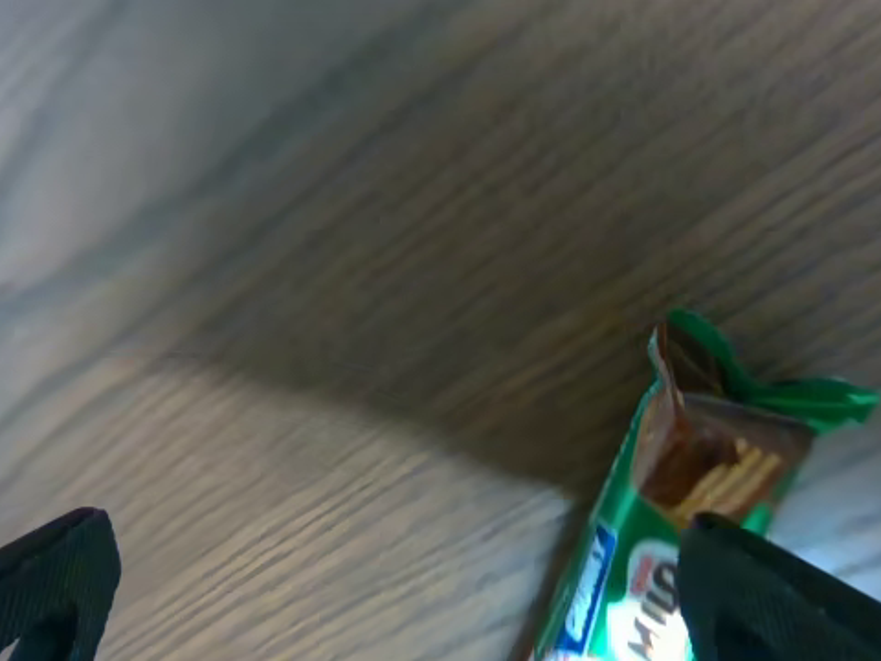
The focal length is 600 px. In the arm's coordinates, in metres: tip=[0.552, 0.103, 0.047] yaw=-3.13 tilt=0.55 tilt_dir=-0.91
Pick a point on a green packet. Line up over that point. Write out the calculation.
Green packet: pixel (724, 430)
Spot straight below the gripper: (460, 467)
Gap right in the image ≈ 0.052 m
Gap up in the image ≈ 0.016 m
Image right, in the arm's axes = (cos(yaw), sin(yaw)) = (cos(-3.13), sin(-3.13)) = (-1.000, -0.012)
Image up, in the arm's axes = (-sin(yaw), cos(yaw)) = (0.012, -1.000)
Move = gap right × image right + gap up × image up = 0.052 × (-1.000, -0.012) + 0.016 × (0.012, -1.000) = (-0.052, -0.017) m
Goal = tip + move = (0.552, 0.103) + (-0.052, -0.017) = (0.500, 0.086) m
Length of the move = √((-0.052)² + (-0.017)²) = 0.055 m
Lined up before moving (within 0.02 m)? 0.055 ≥ 0.02, so no
